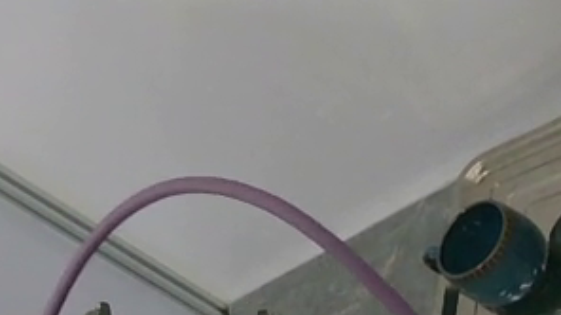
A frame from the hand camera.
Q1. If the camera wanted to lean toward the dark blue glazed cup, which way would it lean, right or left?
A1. right

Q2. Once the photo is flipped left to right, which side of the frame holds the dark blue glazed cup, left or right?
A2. left

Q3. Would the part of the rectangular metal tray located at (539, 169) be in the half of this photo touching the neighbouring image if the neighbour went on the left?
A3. no

